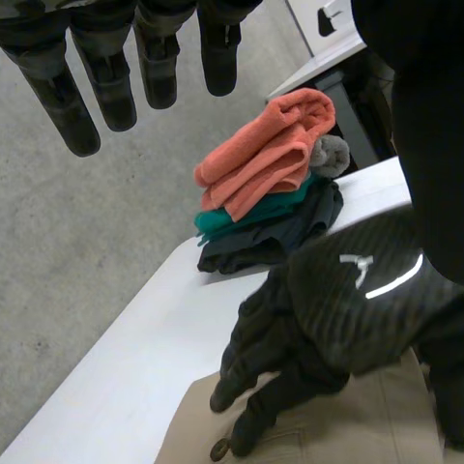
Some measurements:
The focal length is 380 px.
[request] how long is the thing, the cloth located at [264, 159]
[reply] approx. 262 millimeters
[request] In the actual world, the garment located at [215, 222] is how far from the cloth located at [264, 159]?
[reply] approx. 156 millimeters
[request] Which is farther from the spot the photo was taken from, the cloth located at [264, 159] or the garment located at [215, 222]?
[reply] the garment
